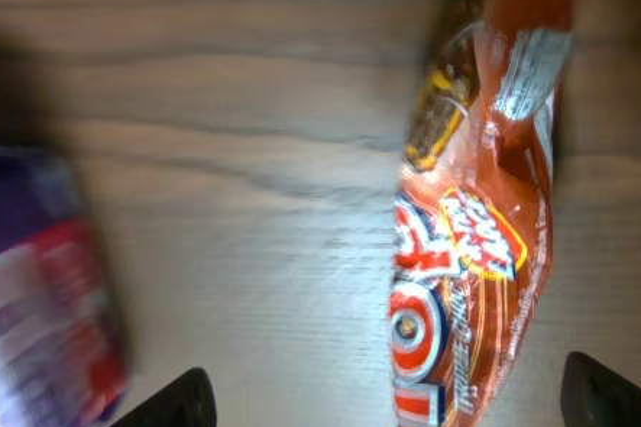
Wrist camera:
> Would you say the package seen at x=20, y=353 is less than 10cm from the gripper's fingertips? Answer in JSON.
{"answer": false}
